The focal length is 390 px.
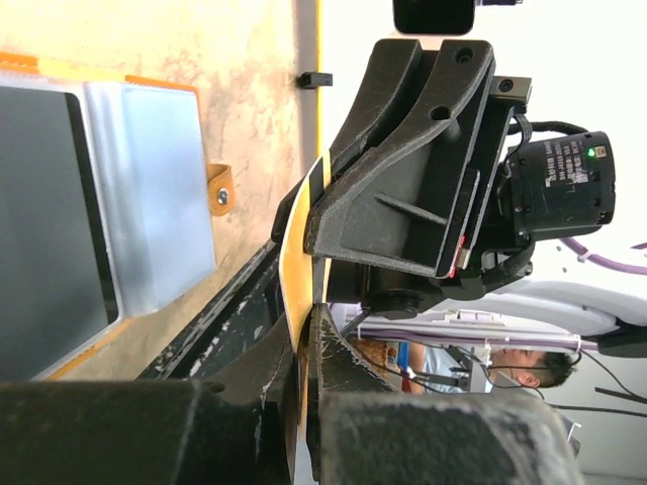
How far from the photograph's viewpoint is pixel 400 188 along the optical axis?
0.503 ft

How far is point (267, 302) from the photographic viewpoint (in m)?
0.34

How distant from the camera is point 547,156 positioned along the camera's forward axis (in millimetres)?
224

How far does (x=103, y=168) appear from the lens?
145 millimetres

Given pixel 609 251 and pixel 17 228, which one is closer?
pixel 17 228

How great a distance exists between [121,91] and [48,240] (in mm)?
63

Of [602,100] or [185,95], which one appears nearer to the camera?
[185,95]

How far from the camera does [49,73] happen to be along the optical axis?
0.13 m

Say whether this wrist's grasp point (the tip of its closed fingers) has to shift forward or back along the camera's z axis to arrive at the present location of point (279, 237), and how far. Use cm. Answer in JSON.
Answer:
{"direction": "back", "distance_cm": 2.6}

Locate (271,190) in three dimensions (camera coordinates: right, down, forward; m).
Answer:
(-0.051, -0.049, 0.351)

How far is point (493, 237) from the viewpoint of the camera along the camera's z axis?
27.9 cm

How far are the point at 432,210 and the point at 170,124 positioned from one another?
12.2 centimetres

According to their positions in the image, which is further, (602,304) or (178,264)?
(602,304)

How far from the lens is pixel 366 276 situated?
1.296 feet

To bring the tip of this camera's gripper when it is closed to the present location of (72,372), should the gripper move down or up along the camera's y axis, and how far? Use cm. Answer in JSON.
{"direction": "down", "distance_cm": 2.2}

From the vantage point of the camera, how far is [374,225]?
0.465ft

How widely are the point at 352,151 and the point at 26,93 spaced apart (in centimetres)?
10.1

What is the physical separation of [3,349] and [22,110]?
0.07 m

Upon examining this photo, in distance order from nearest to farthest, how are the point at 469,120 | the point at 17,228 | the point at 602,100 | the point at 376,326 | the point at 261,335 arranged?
the point at 17,228
the point at 469,120
the point at 261,335
the point at 602,100
the point at 376,326

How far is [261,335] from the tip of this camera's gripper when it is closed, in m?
0.20

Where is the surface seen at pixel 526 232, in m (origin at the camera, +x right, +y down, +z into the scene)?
(0.124, -0.008, 0.246)

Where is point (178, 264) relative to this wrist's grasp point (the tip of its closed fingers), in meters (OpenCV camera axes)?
(-0.063, -0.016, 0.038)

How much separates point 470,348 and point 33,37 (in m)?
0.75

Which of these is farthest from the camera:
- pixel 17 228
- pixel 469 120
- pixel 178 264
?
pixel 178 264

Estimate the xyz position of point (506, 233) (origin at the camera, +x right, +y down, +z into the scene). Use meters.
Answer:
(0.126, -0.009, 0.276)

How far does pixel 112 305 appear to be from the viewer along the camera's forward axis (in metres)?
0.15
